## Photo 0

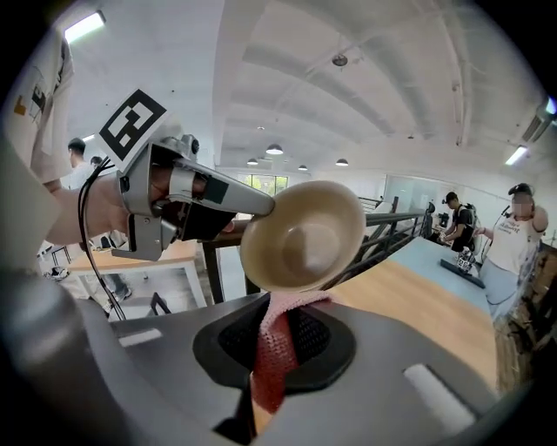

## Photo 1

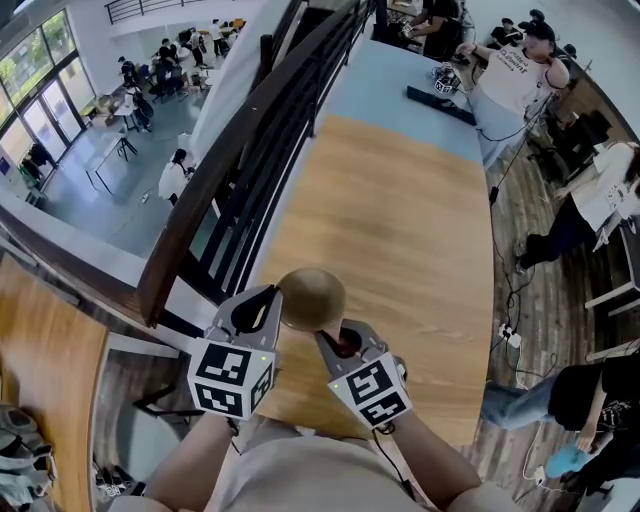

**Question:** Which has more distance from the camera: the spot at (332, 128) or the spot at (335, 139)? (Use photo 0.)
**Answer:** The spot at (335, 139).

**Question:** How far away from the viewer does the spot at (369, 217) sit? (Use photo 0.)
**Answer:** 0.77 m.

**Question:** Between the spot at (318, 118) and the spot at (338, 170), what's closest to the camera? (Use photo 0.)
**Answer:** The spot at (318, 118).

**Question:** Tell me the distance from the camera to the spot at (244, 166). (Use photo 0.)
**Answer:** 6.74 m.

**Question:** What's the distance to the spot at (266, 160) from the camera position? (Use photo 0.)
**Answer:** 6.86 m.

